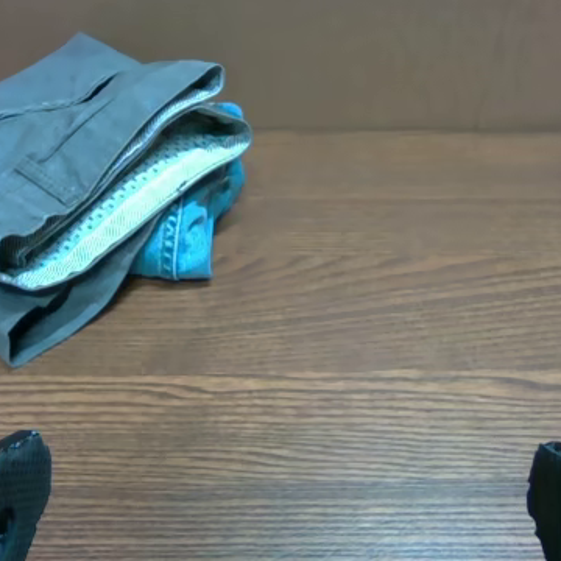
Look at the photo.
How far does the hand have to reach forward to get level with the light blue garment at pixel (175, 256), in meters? Approx. 0.263 meters.
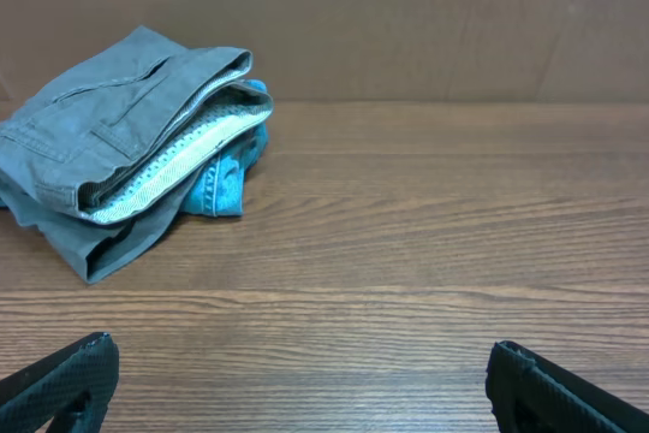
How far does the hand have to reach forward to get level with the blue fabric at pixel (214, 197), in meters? Approx. 0.263 meters.
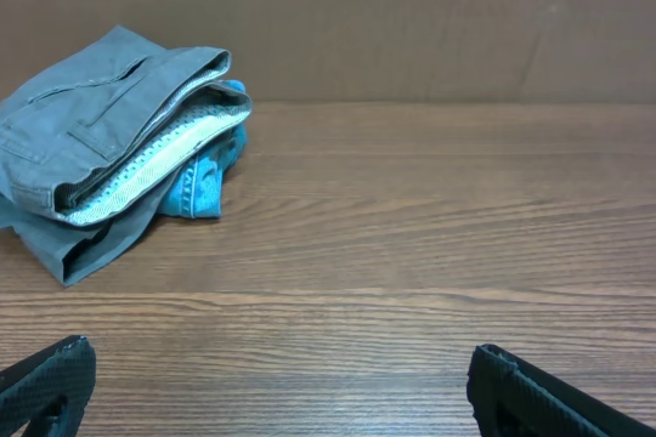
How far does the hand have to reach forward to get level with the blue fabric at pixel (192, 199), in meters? Approx. 0.263 meters.
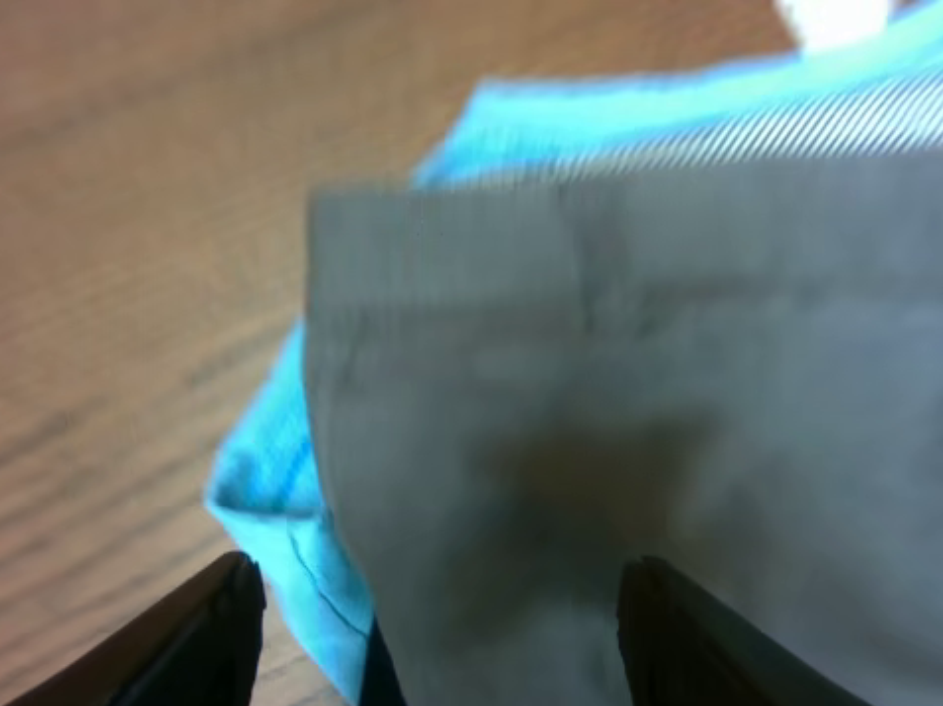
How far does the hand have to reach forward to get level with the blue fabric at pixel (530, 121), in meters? Approx. 0.125 meters.
